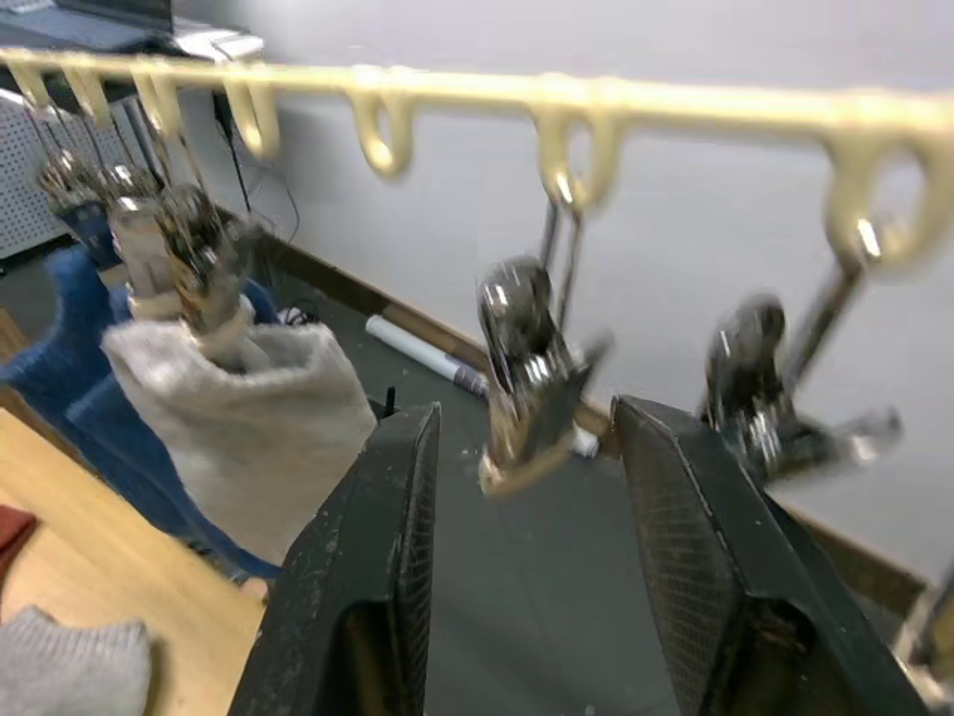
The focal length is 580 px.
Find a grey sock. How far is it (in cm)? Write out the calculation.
Position in the image: (263, 440)
Opposite edges: (172, 460), (343, 353)
Size in the image = sqrt((343 - 172)^2 + (460 - 353)^2) = 202 px
Real size: about 7.0 cm
Depth = focal length * real size / size in the image = 580 * 7.0 / 202 = 20.1 cm
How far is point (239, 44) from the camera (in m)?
1.04
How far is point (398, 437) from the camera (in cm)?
8.5
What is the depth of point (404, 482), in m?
0.07
